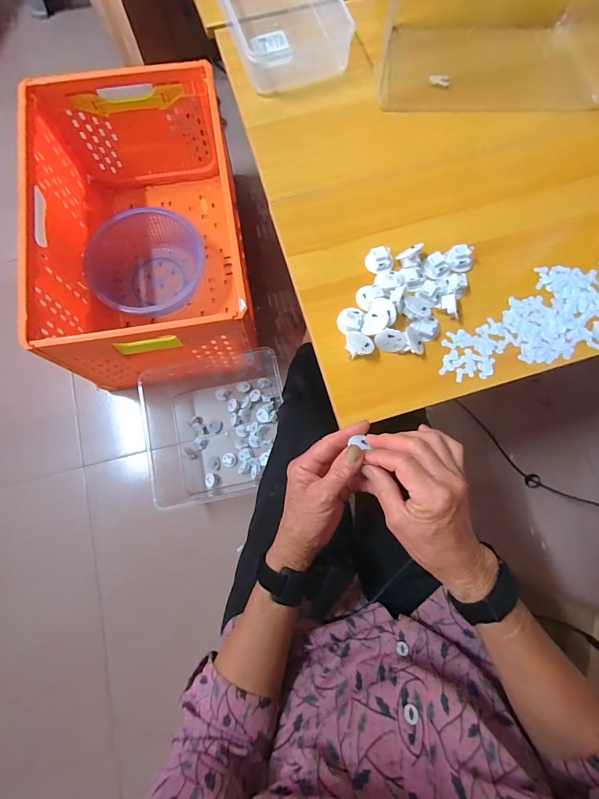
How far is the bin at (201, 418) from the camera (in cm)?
84.6
